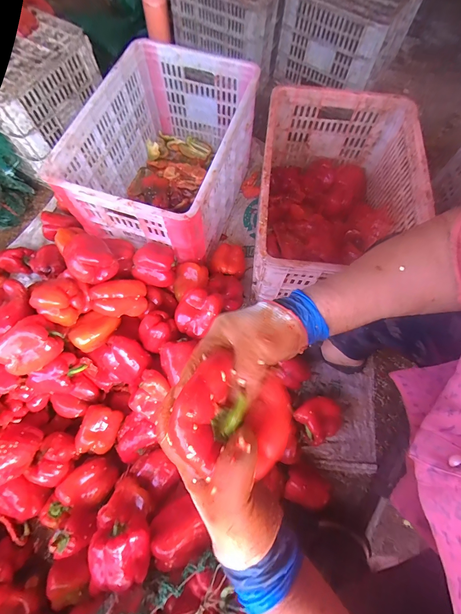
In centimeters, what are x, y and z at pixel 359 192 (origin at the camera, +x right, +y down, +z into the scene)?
(39.8, -35.3, 89.9)

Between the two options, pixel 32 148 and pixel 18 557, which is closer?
pixel 18 557

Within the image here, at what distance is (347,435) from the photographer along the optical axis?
2.361 ft

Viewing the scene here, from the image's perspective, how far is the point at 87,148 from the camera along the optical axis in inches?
27.97

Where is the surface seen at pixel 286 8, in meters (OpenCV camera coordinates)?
(0.170, -0.910, 0.892)

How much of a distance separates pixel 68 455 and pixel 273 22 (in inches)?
53.21

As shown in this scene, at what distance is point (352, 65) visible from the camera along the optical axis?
3.075 ft

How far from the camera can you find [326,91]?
28.08 inches

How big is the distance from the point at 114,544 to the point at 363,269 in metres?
0.559

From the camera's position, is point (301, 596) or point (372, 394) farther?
point (372, 394)

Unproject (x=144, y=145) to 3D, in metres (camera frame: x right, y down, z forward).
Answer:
(-0.270, -0.511, 0.923)

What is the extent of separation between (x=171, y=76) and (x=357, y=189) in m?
0.625

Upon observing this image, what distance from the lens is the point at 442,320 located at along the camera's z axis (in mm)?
368

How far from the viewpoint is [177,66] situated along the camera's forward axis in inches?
30.92

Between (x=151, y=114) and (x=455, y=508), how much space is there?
1.107 metres

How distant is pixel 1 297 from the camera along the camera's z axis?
2.021 feet

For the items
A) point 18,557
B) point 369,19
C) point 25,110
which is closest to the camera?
point 18,557

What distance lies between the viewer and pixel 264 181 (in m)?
0.626

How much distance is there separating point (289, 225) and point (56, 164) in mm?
608

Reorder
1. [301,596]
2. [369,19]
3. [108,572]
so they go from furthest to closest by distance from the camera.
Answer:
[369,19], [108,572], [301,596]

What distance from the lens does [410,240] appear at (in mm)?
314

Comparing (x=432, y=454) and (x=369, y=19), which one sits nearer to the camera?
(x=432, y=454)

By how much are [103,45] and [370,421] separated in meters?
1.467
